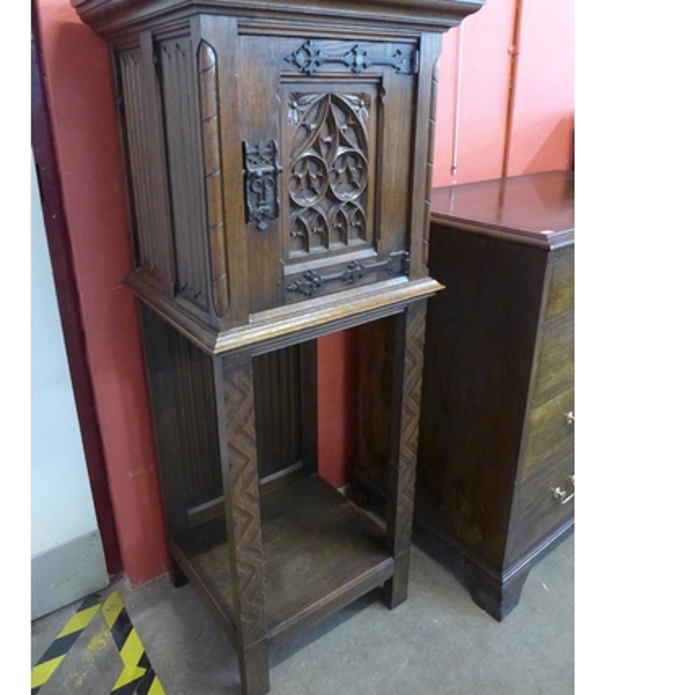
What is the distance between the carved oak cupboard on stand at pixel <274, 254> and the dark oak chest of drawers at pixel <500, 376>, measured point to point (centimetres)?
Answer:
62
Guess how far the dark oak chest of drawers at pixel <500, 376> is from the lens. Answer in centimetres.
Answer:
159
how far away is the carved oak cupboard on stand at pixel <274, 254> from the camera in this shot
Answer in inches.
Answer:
50
